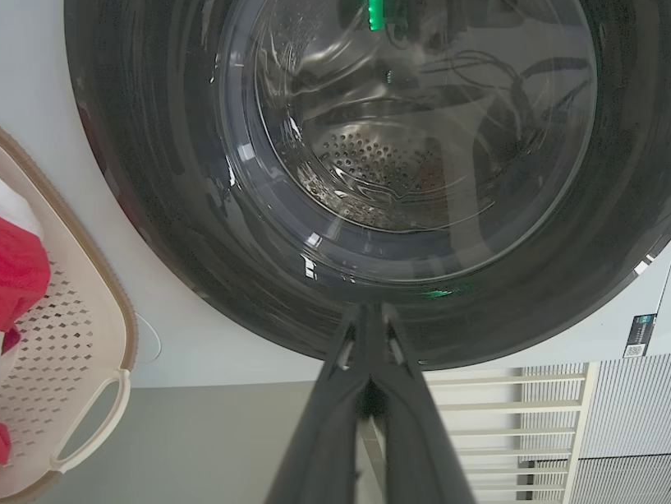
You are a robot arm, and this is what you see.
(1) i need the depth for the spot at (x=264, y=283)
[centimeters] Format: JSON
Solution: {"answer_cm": 39.1}
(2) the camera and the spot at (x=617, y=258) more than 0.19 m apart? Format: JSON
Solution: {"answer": true}
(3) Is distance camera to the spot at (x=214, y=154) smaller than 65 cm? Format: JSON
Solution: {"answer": true}
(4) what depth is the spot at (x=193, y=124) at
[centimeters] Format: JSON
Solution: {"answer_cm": 32.6}
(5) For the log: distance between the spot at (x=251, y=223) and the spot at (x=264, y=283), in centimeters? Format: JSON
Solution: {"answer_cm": 5.8}
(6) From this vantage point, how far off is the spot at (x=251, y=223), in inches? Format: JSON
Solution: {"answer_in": 14.9}
